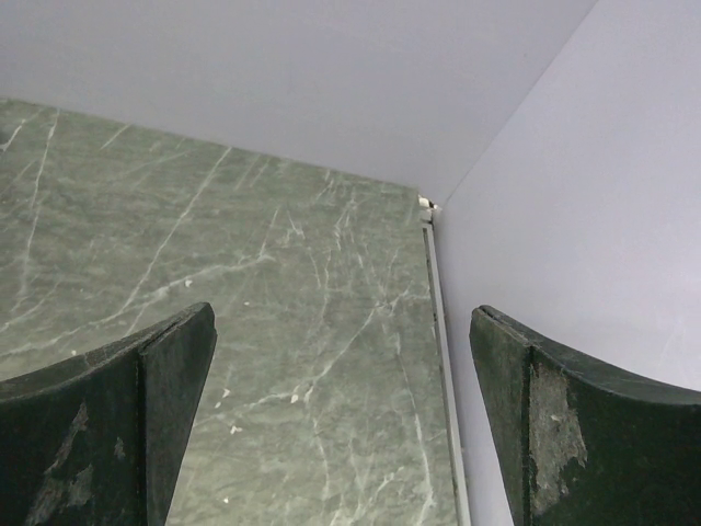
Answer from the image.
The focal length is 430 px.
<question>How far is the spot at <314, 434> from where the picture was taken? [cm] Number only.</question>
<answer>48.8</answer>
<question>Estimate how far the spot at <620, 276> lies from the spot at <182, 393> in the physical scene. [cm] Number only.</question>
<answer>39.6</answer>
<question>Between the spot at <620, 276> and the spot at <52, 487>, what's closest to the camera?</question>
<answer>spot at <52, 487></answer>
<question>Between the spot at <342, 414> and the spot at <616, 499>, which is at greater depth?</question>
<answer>spot at <342, 414></answer>
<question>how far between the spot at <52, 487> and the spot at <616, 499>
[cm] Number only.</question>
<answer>9.3</answer>
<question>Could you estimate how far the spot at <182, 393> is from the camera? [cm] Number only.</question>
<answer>11.9</answer>
